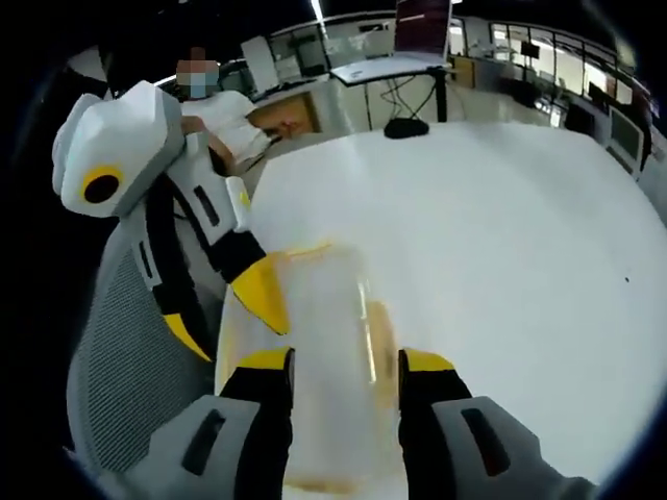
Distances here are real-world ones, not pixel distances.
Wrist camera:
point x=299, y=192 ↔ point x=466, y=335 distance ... 32 centimeters
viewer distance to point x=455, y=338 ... 17 centimeters
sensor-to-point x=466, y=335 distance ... 17 centimeters
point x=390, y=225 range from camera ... 26 centimeters
